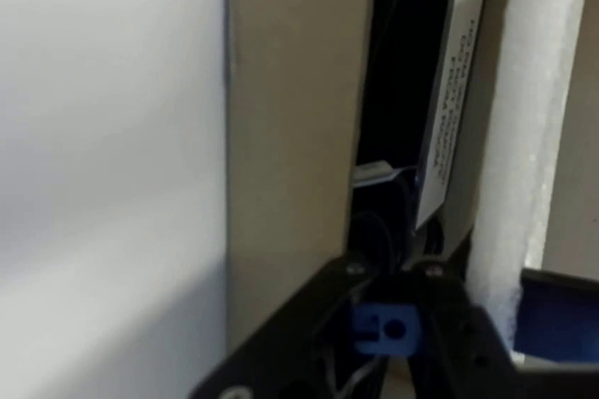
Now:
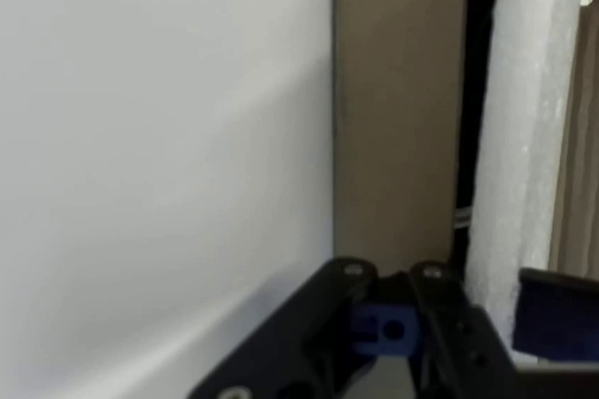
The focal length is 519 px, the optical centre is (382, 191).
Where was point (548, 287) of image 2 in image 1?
on the gripper
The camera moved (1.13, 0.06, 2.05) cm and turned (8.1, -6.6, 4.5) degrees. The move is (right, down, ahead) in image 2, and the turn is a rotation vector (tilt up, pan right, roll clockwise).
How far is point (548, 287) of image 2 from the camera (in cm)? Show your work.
In image 1: it moves with the camera, so can't triangulate
Depth by eye ≈ 12.7 cm
